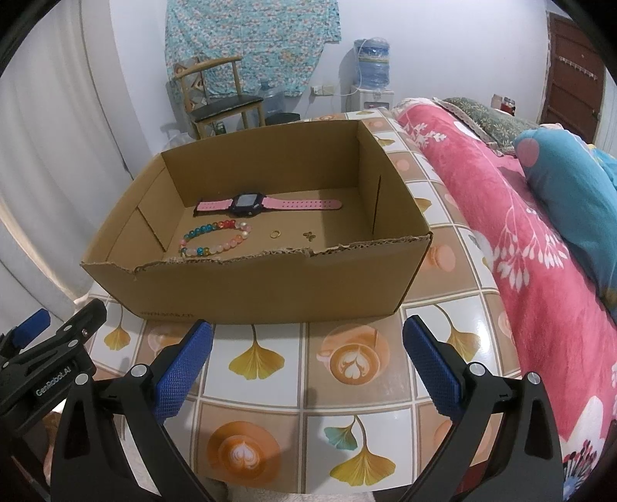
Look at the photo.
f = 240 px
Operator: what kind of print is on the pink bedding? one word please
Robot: floral
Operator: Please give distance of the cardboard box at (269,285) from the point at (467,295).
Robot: 20.3 centimeters.
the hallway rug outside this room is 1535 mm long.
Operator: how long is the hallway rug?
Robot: 1535 mm
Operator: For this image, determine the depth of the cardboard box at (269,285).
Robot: 16.3 centimeters.
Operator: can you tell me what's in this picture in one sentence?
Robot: an open cardboard box holding a pink-strapped watch, a beaded bracelet and a couple of tiny items sits on a patterned surface next to a bed, with black and blue gripper fingers in the foreground.
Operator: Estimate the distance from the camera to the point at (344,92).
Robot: 148.4 centimeters.
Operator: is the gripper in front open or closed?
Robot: it's open
